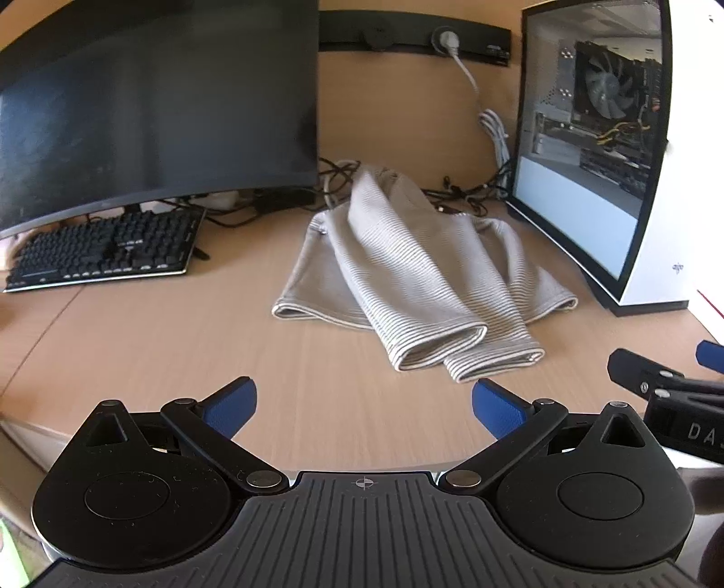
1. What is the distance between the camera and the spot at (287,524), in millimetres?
49 mm
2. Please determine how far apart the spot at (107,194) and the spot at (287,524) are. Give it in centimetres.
56.6 cm
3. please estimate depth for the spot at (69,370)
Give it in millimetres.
264 mm
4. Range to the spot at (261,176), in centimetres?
41.1 cm
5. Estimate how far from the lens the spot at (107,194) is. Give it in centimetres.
40.7 cm
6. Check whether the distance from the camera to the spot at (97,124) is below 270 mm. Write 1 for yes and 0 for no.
0
